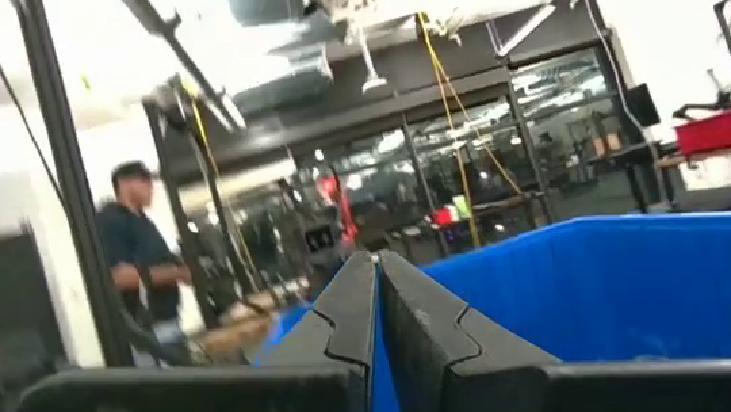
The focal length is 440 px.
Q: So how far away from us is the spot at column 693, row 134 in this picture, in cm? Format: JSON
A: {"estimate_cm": 351.3}
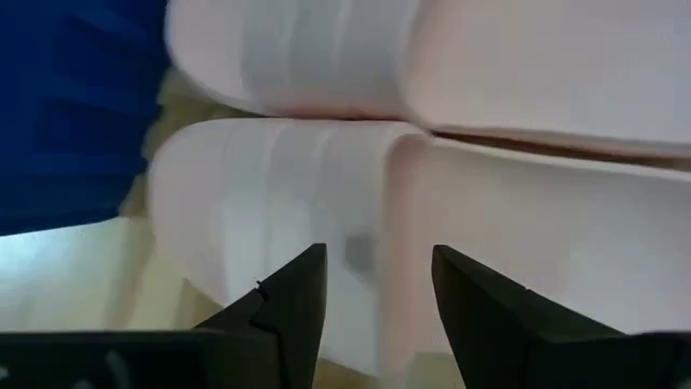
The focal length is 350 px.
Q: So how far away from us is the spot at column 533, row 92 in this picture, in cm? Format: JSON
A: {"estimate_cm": 16.2}
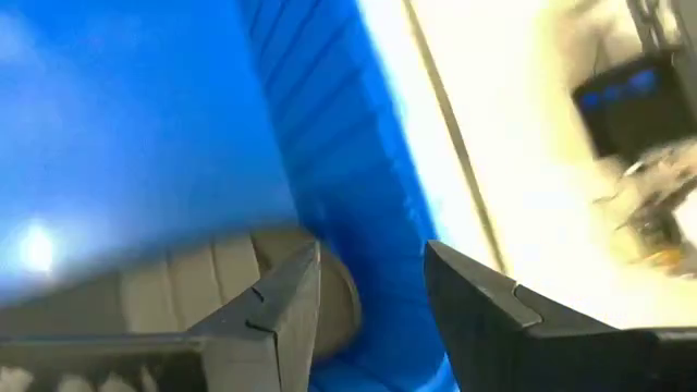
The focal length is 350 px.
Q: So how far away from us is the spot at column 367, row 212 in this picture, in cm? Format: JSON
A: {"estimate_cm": 26.7}
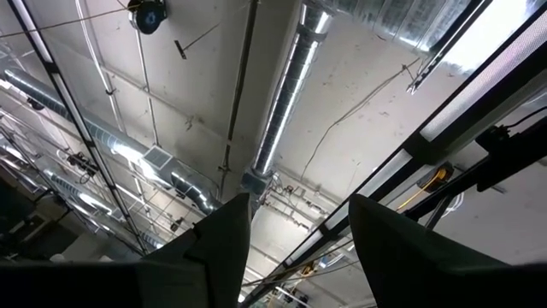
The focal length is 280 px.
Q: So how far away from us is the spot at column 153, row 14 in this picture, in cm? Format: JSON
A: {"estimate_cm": 218.9}
